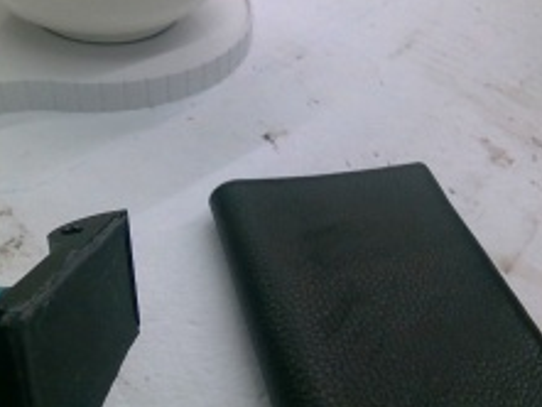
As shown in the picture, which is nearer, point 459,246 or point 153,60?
point 459,246

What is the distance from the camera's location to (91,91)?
0.811 ft

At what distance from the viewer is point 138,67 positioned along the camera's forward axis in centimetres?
25.8

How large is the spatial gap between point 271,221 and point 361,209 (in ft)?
0.119

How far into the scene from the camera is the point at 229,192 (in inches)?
7.89

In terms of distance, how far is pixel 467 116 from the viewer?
289mm

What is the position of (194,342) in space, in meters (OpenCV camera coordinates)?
(-0.025, 0.046, 0.176)

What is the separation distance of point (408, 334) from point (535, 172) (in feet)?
0.476

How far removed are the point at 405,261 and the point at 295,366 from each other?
59 mm

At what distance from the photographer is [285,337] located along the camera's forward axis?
16.1 cm

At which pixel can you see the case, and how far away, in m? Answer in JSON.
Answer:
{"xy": [415, 344], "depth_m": 0.163}

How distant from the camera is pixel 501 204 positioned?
0.798 feet

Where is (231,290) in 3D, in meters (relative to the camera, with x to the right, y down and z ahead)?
(-0.014, 0.032, 0.192)

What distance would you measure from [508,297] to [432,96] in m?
0.150

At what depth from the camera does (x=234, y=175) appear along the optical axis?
23.4cm

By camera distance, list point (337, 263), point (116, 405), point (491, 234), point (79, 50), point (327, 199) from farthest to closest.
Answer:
point (79, 50)
point (491, 234)
point (327, 199)
point (337, 263)
point (116, 405)

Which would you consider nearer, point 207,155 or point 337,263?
point 337,263

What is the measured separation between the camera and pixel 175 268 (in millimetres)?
196
